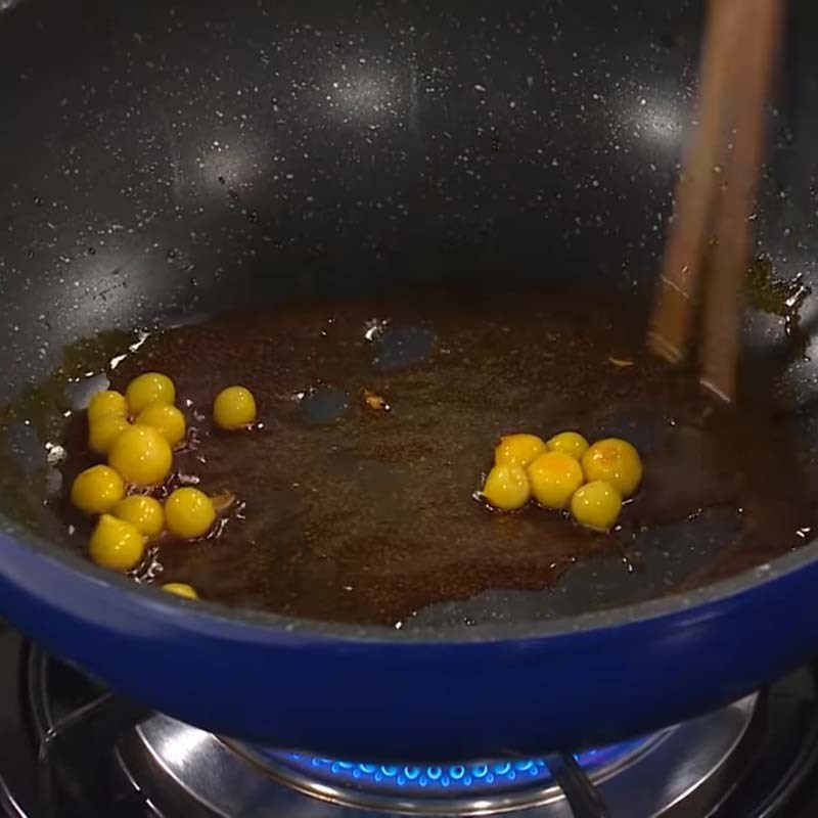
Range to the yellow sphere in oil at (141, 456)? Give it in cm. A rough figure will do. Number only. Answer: 68
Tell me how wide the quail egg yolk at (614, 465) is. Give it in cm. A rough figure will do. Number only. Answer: 2
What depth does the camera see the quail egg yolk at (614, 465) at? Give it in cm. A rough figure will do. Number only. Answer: 67
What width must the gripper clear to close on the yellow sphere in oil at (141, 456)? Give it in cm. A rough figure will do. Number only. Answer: 2
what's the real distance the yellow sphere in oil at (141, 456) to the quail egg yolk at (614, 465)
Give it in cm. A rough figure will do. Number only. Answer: 15
